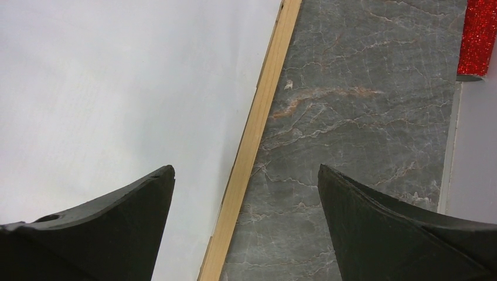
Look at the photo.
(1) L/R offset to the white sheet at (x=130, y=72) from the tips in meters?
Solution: Left 0.104 m.
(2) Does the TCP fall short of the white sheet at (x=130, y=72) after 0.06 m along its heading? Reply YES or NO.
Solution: YES.
